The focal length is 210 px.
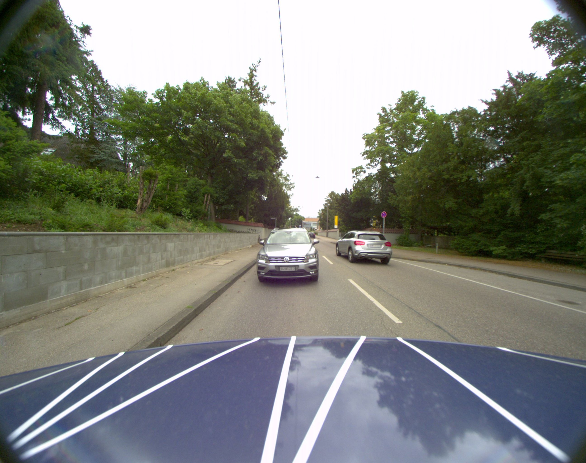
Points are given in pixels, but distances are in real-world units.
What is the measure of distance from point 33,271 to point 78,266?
646 millimetres

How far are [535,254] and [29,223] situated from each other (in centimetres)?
1964

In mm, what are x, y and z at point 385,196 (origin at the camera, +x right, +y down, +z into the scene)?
(11557, -4695, 26005)

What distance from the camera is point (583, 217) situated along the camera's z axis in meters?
9.63

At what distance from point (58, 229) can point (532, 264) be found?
18621mm

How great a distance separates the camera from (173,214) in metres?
11.1

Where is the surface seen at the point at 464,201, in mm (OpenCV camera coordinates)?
(12022, -2242, 14487)

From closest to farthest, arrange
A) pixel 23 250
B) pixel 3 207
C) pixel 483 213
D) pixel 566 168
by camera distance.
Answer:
pixel 23 250, pixel 3 207, pixel 566 168, pixel 483 213

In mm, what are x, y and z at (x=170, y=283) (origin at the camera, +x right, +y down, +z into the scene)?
(-3448, 1376, 5748)

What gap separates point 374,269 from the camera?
8.61 meters

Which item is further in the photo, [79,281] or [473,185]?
[473,185]

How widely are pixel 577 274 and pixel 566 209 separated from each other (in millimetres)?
2701

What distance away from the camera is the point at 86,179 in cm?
757

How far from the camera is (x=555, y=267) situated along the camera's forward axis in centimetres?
987

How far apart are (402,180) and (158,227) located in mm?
14182

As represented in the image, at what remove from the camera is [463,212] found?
14165 mm

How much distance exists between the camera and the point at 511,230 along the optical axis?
11.8 metres

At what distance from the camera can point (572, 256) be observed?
975cm

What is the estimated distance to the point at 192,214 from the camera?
12861mm

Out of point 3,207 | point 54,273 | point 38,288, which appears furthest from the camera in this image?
point 3,207

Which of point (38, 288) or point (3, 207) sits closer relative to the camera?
point (38, 288)

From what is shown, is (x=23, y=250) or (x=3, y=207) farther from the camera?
(x=3, y=207)

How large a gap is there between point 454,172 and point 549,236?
5.63 metres
